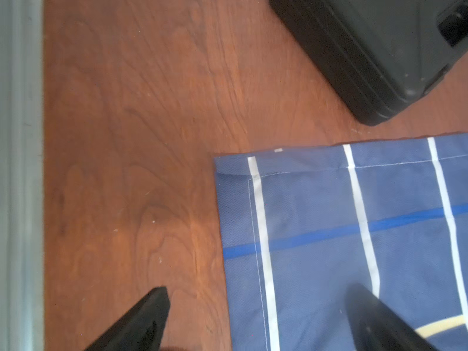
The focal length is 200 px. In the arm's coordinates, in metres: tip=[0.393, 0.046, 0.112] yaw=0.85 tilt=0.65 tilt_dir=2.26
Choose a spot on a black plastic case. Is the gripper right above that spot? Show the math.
Black plastic case: at (384, 46)
Where the gripper would land: (249, 250)
Error right in the image ~ 0.110 m
Error up in the image ~ 0.162 m
Image right, in the arm's axes = (cos(yaw), sin(yaw)) = (cos(0.85), sin(0.85)) = (0.660, 0.751)
Image up, in the arm's axes = (-sin(yaw), cos(yaw)) = (-0.751, 0.660)
Move = error right * image right + error up * image up = 0.110 * (0.660, 0.751) + 0.162 * (-0.751, 0.660) = (-0.049, 0.190) m
Goal = tip + move = (0.393, 0.046) + (-0.049, 0.190) = (0.344, 0.236) m
Distance to move = sqrt((-0.049)**2 + 0.190**2) = 0.196 m
Lined up (within 0.02 m)? 0.196 >= 0.02, so no
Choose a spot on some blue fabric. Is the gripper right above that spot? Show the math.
Blue fabric: at (317, 253)
Where the gripper would land: (249, 250)
Error right in the image ~ 0.069 m
Error up in the image ~ -0.004 m
Image right, in the arm's axes = (cos(yaw), sin(yaw)) = (cos(0.85), sin(0.85)) = (0.660, 0.751)
Image up, in the arm's axes = (-sin(yaw), cos(yaw)) = (-0.751, 0.660)
Move = error right * image right + error up * image up = 0.069 * (0.660, 0.751) + (-0.004) * (-0.751, 0.660) = (0.049, 0.049) m
Goal = tip + move = (0.393, 0.046) + (0.049, 0.049) = (0.442, 0.095) m
Distance to move = sqrt(0.049**2 + 0.049**2) = 0.069 m
Lined up (within 0.02 m)? 0.069 >= 0.02, so no
